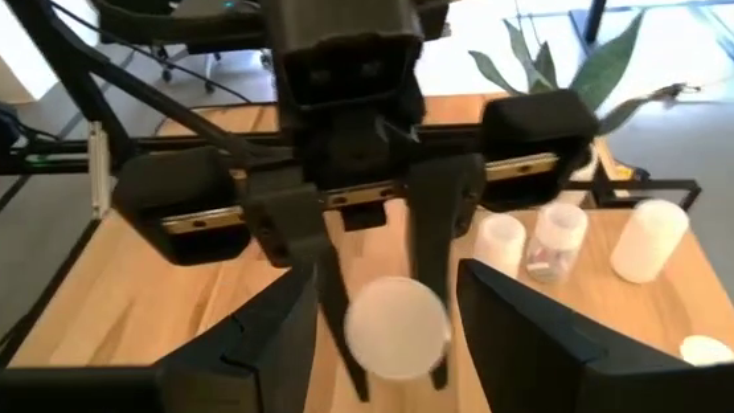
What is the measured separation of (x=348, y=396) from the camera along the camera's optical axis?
43.7 cm

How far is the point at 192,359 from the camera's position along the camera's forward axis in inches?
2.33

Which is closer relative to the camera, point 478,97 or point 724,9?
point 478,97

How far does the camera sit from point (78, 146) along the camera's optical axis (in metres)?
0.76

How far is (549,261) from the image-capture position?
1.054 feet

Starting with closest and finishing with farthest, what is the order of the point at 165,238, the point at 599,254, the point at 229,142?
the point at 165,238 < the point at 599,254 < the point at 229,142

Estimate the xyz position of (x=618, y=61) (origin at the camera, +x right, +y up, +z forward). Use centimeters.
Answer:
(27.4, 15.8, 47.2)

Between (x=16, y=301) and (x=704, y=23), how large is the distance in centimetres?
353.4

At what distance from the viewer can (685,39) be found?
2291 mm

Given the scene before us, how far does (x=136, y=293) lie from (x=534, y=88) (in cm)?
55.3

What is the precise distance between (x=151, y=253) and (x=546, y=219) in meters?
0.52

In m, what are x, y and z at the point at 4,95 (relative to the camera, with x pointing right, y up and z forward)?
(-2.198, 0.668, 2.496)

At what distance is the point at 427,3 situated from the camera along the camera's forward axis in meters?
0.16

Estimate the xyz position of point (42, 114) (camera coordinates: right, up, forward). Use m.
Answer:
(-1.937, 0.548, 2.471)

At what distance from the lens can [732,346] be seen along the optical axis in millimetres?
289

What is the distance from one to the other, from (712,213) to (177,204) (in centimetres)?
190.0

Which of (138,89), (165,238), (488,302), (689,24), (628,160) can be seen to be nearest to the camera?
(488,302)

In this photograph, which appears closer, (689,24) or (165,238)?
(165,238)

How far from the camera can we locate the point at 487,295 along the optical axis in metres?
0.09

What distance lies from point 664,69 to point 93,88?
8.065 feet

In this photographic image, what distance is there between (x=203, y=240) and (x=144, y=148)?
0.64 meters

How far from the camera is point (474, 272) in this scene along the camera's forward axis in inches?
3.85

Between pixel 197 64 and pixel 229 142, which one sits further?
pixel 197 64
